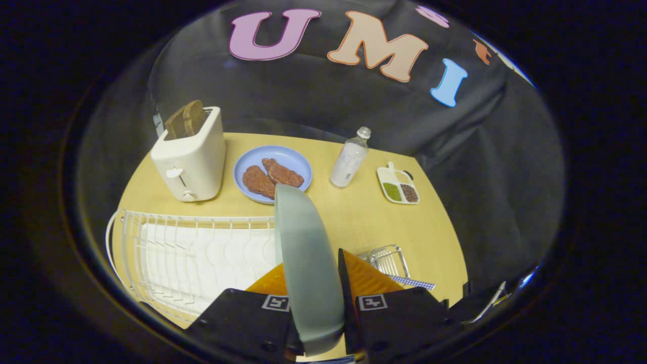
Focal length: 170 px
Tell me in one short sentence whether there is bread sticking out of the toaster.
Yes, bread is sticking out of the toaster.

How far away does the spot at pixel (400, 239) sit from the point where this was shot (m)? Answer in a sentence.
It's roughly 0.410 meters from the lens.

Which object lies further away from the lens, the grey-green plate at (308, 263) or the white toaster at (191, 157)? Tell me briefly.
Farther: the white toaster

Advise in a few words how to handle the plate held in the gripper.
Grip firmly and avoid dropping it.

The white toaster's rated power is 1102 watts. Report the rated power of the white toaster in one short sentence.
The white toaster's rated power is 1102 watts.

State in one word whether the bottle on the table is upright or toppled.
Upright

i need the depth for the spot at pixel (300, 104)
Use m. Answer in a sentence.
Its depth is about 0.546 meters.

